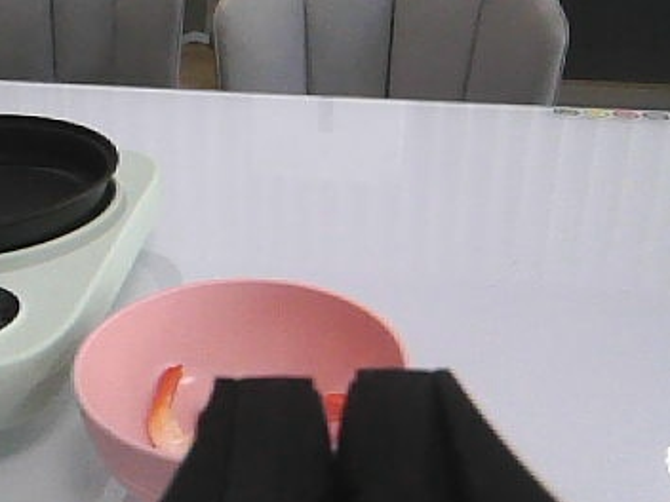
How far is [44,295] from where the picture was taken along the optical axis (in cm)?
41.6

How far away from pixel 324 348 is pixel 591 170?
40.3 cm

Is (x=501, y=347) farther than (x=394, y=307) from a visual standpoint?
No

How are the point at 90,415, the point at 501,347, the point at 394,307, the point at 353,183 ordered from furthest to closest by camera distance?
the point at 353,183, the point at 394,307, the point at 501,347, the point at 90,415

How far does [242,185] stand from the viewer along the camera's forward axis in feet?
2.272

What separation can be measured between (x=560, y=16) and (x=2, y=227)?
0.924 metres

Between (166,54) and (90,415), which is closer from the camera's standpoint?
(90,415)

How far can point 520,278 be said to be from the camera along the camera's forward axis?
22.78 inches

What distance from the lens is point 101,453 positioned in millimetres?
349

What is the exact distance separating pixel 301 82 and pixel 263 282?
931 mm

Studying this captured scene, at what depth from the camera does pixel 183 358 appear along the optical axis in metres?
0.421

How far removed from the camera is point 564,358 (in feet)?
1.645

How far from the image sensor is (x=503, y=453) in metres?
0.095

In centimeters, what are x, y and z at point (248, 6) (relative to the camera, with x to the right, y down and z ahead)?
(-11.8, -33.3, 125.4)

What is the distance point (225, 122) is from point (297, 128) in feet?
0.211

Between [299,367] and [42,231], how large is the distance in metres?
0.145

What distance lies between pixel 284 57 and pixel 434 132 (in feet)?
1.737

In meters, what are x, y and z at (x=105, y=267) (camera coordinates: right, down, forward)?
(-0.110, 0.008, 0.448)

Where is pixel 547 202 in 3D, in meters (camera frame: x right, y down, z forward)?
(0.155, -0.036, 0.688)

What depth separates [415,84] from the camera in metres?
1.333

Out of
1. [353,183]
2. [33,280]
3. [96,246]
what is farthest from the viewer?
[353,183]

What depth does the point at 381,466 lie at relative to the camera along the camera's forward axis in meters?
0.097
